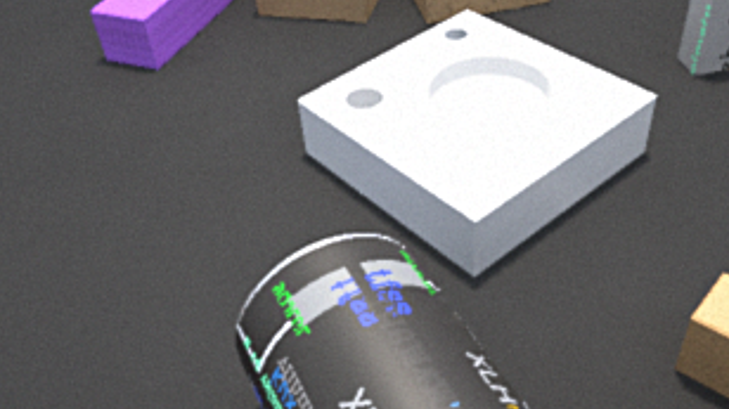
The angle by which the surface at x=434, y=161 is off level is 0°.
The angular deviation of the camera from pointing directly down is 47°.
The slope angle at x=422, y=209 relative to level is 90°.
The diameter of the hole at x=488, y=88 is 0.04 m.
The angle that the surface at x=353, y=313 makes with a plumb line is 86°.
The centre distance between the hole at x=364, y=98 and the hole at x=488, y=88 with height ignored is 0.05 m.
